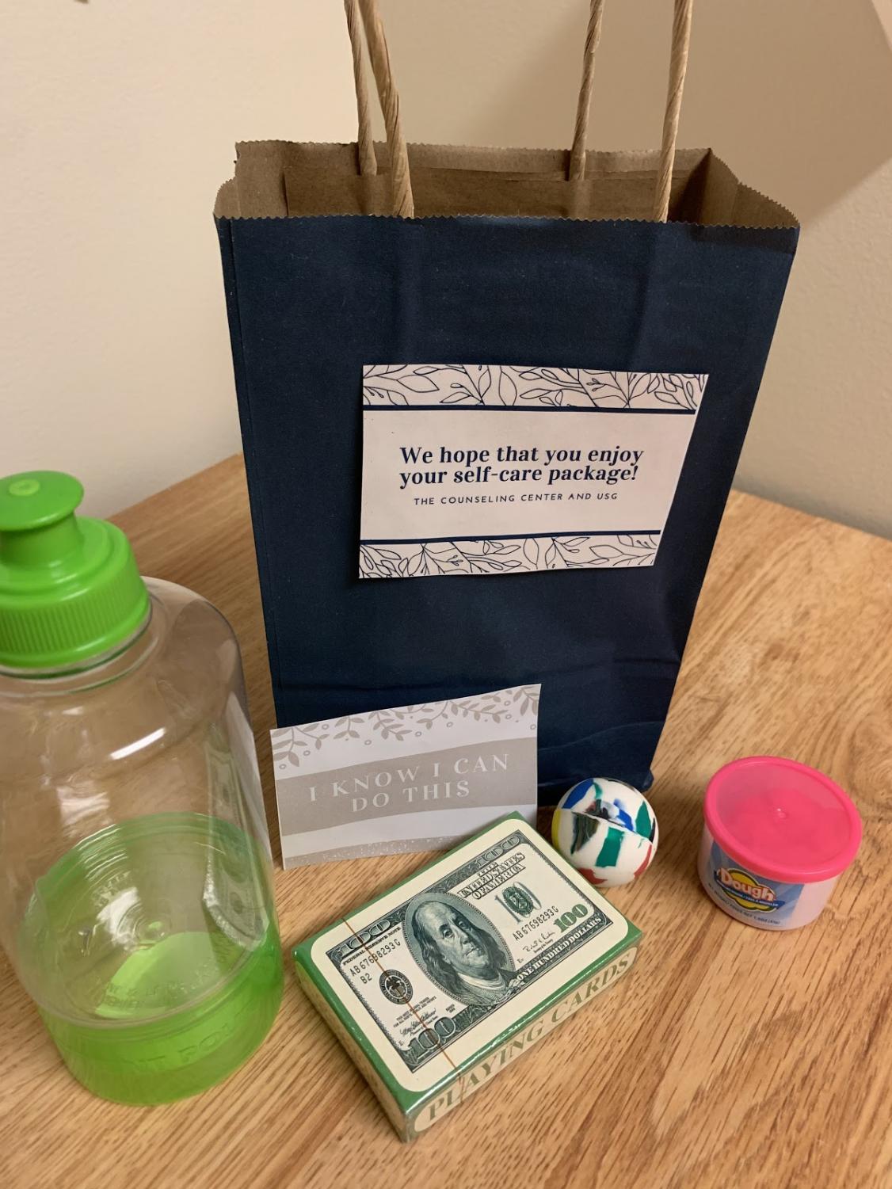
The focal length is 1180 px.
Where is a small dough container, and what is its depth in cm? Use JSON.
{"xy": [775, 840], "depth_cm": 35.8}
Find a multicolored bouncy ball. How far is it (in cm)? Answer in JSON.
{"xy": [605, 831], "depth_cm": 36.5}
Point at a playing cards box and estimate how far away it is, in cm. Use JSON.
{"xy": [463, 969], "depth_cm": 33.0}
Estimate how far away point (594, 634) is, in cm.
37.2
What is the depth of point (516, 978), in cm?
33.0
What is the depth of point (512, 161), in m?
0.361
